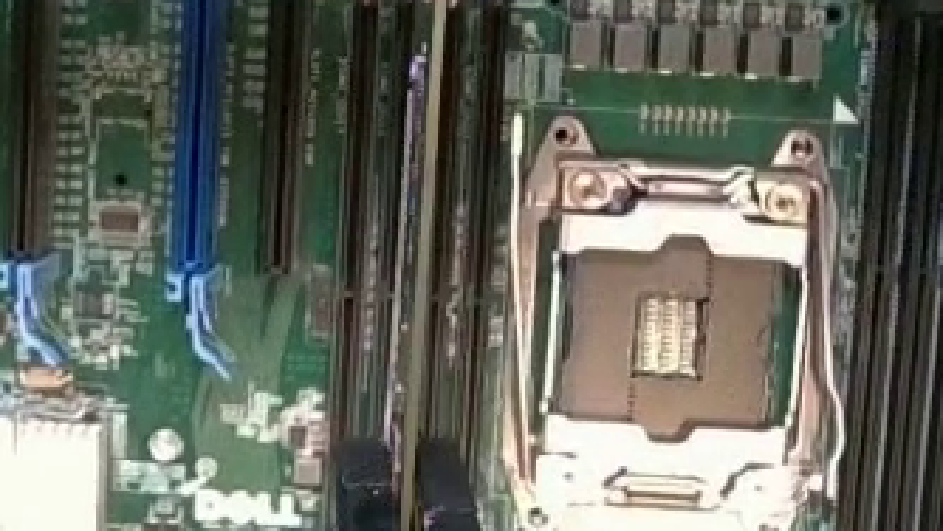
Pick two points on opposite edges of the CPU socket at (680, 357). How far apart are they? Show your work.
Real size ≈ 7.5 cm
Edges: (518, 350), (828, 365)
Apparent size = √((828 − 518)² + (365 − 350)²) = 310 px
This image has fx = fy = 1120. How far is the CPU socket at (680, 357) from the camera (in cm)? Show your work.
Depth = focal length × real size ÷ apparent size = 1120 × 7.5 ÷ 310 = 27.1 cm
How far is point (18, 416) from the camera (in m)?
0.27
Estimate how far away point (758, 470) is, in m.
0.27
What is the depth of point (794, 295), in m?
0.27
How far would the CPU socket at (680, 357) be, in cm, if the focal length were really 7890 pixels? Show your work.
Depth = focal length × real size ÷ apparent size = 7890 × 7.5 ÷ 310 = 190.9 cm
